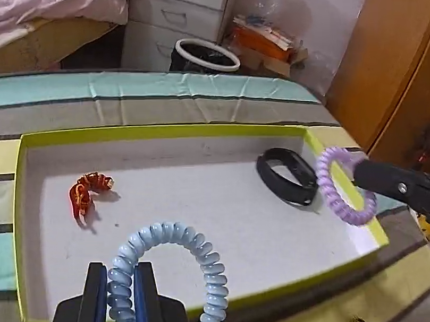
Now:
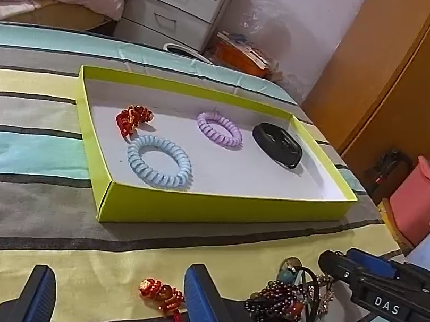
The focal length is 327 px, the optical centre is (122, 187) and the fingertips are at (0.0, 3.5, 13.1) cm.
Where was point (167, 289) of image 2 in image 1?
out of view
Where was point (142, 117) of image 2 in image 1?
[98, 188]
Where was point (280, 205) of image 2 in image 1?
[277, 292]
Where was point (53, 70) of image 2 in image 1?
[8, 134]
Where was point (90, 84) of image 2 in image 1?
[36, 154]
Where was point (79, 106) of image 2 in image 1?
[18, 192]
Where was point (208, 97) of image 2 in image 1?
[191, 135]
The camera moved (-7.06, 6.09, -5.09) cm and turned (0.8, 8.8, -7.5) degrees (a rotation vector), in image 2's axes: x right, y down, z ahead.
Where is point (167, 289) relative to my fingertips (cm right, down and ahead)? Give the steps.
Same point in image 1: out of view, so can't triangulate
Depth by eye ≈ 17.8 cm
Right of the camera ≈ 2.6 cm
Down from the camera ≈ 5.8 cm
From the fingertips = (right, down, depth) - fingertips = (2.6, 5.8, 17.8) - (0.0, 3.5, 13.1) = (2.6, 2.3, 4.7) cm
Between the fingers? no
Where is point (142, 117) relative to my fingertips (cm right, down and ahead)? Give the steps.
Same point in image 1: (98, 188)
Lens distortion: small
Without the rotation = (98, 188) rotated by (-0.8, -8.8, 7.5) degrees = (46, 186)
Shift in x = 46 - 142 = -96 px
Pixels from centre = 46 - 122 = -76 px
Depth = (focal length * move right - pixels from centre * move ahead) / shift = (327 * (-7.06) - (-76) * (-5.09)) / (-96) = (-2308.62 - 386.84) / (-96) = -2695.46 / (-96) = 28.1 cm
Right of the camera ≈ 1.8 cm
Down from the camera ≈ -6.2 cm
From the fingertips = (right, down, depth) - fingertips = (1.8, -6.2, 28.1) - (0.0, 3.5, 13.1) = (1.8, -9.7, 15.0) cm
Between the fingers? no
